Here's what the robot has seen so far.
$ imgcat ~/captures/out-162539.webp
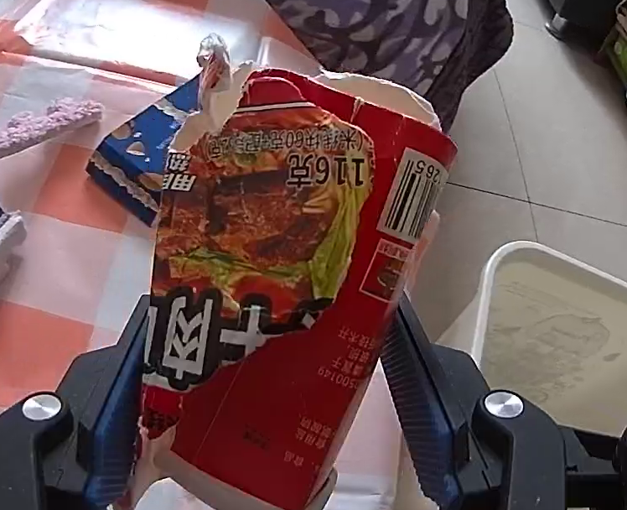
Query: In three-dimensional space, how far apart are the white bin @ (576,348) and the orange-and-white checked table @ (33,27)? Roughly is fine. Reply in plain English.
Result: Measured point to point, the white bin @ (576,348) and the orange-and-white checked table @ (33,27) are 515mm apart.
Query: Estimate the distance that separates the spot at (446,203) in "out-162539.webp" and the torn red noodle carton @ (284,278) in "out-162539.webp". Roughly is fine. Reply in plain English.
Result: From the spot at (446,203) in "out-162539.webp" to the torn red noodle carton @ (284,278) in "out-162539.webp" it is 651mm.
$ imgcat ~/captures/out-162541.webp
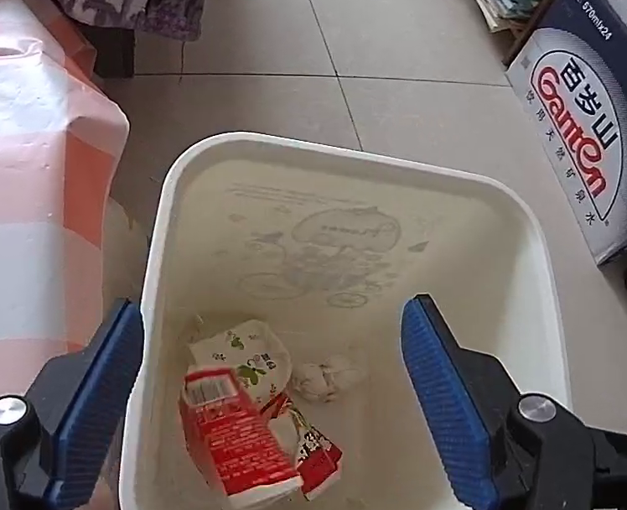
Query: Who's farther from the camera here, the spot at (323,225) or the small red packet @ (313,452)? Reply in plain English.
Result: Of the spot at (323,225) and the small red packet @ (313,452), the one farther from the camera is the small red packet @ (313,452).
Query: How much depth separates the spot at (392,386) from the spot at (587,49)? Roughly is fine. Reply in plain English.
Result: The depth offset of the spot at (587,49) relative to the spot at (392,386) is 159mm.
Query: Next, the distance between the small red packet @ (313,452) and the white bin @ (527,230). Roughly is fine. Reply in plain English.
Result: Measured point to point, the small red packet @ (313,452) and the white bin @ (527,230) are 245mm apart.
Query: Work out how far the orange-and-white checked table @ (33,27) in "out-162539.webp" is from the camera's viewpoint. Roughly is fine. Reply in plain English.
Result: The orange-and-white checked table @ (33,27) in "out-162539.webp" has a depth from the camera of 331mm.
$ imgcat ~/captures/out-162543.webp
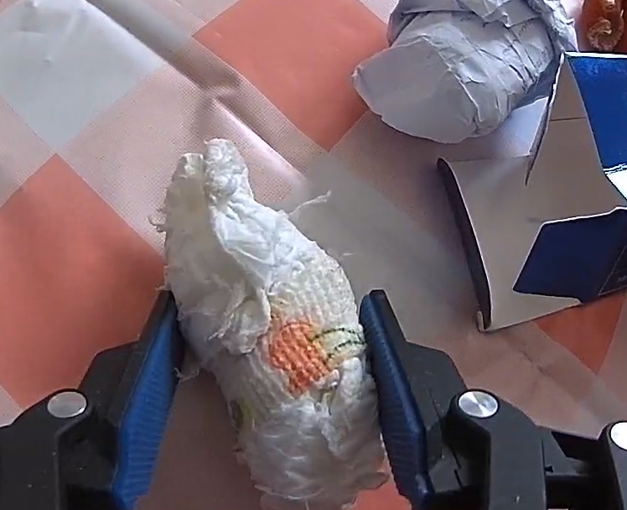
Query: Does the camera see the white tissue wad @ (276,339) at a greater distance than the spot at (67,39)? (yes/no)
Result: no
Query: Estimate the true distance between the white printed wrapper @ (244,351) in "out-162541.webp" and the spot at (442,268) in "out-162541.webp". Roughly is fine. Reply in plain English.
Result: Straight-line distance, the white printed wrapper @ (244,351) in "out-162541.webp" to the spot at (442,268) in "out-162541.webp": 189mm.
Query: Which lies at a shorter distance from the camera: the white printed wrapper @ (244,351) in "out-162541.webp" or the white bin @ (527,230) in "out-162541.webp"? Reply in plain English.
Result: Of the two, the white printed wrapper @ (244,351) in "out-162541.webp" and the white bin @ (527,230) in "out-162541.webp", the one nearest the camera is the white bin.
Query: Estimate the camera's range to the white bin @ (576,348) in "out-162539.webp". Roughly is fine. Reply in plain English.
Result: The camera sees the white bin @ (576,348) in "out-162539.webp" at a depth of 395mm.
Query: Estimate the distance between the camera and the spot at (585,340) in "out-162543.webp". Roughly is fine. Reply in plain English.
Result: The distance between the camera and the spot at (585,340) in "out-162543.webp" comes out to 150mm.
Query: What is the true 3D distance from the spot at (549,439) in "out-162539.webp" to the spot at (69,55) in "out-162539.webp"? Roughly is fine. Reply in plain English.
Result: A string stretched from the spot at (549,439) in "out-162539.webp" to the spot at (69,55) in "out-162539.webp" would measure 370mm.
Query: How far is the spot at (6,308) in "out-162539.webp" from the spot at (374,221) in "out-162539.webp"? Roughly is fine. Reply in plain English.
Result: The estimated distance from the spot at (374,221) in "out-162539.webp" to the spot at (6,308) in "out-162539.webp" is 221mm.
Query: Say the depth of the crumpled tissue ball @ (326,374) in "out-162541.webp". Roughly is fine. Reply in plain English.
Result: The crumpled tissue ball @ (326,374) in "out-162541.webp" lies at roughly 460mm from the camera.
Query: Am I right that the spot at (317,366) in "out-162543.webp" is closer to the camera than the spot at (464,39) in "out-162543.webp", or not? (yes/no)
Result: yes
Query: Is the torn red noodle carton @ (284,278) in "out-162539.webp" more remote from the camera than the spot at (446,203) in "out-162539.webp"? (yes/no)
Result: no
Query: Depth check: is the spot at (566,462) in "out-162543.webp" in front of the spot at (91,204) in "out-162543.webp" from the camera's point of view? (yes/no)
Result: yes
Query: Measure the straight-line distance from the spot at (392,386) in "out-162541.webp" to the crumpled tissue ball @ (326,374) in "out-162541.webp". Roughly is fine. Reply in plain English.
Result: The spot at (392,386) in "out-162541.webp" and the crumpled tissue ball @ (326,374) in "out-162541.webp" sit about 60mm from each other.
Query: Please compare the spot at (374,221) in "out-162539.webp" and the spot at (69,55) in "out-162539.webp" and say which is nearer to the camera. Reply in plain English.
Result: In the depth comparison of the spot at (374,221) in "out-162539.webp" and the spot at (69,55) in "out-162539.webp", the closer one is the spot at (374,221) in "out-162539.webp".
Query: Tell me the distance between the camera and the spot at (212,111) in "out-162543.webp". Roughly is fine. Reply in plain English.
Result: The camera sees the spot at (212,111) in "out-162543.webp" at a depth of 142mm.
